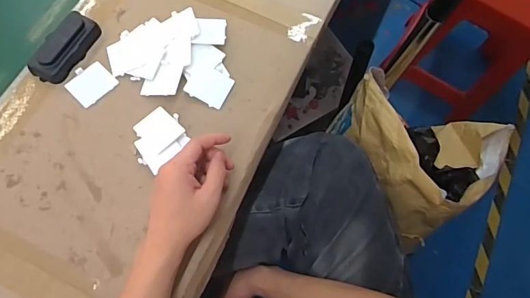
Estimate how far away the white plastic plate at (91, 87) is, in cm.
54.4
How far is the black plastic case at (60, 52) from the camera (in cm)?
54.7
